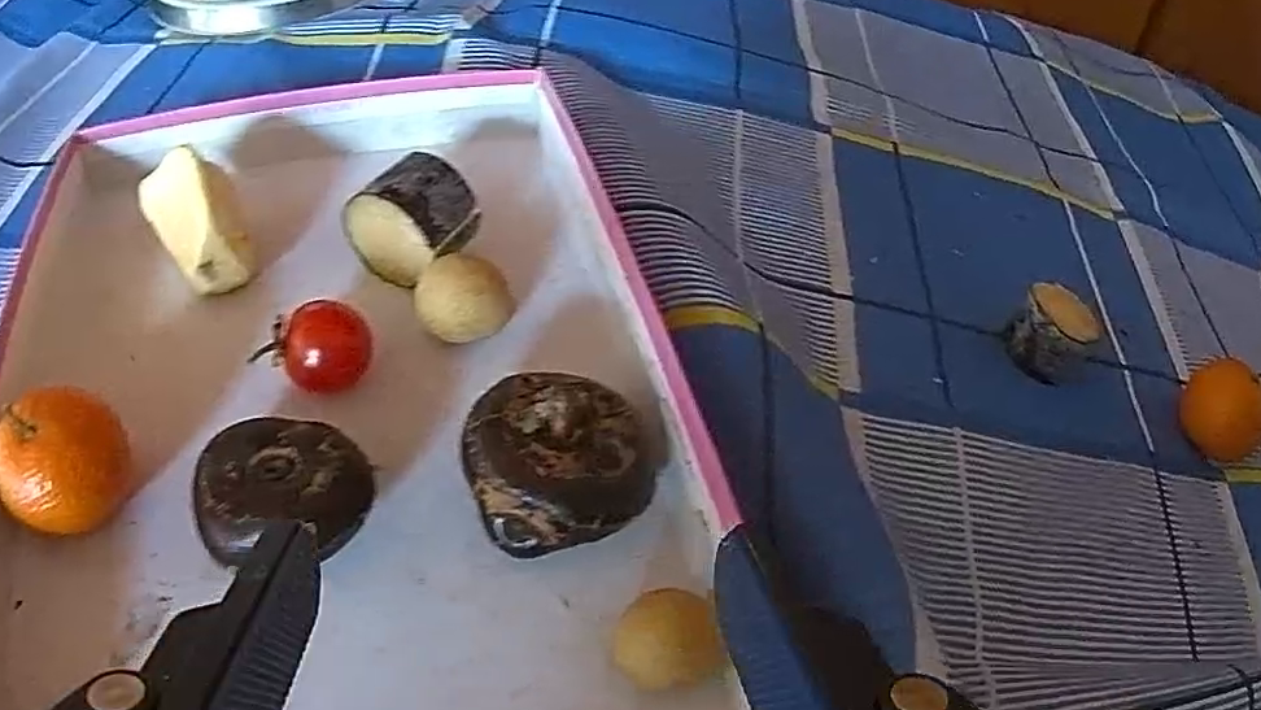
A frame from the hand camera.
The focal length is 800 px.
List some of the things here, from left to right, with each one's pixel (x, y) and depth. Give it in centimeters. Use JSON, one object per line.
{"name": "pale yellow fruit chunk", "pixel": [191, 204], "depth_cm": 23.1}
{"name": "cut eggplant piece", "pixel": [253, 475], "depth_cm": 17.8}
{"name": "red cherry tomato", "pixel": [322, 345], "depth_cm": 21.1}
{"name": "cut eggplant piece", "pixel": [419, 209], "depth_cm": 23.2}
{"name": "yellow round potato", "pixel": [459, 297], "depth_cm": 22.4}
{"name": "cut eggplant piece", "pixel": [553, 462], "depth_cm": 18.3}
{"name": "yellow round potato", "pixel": [666, 639], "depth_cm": 16.1}

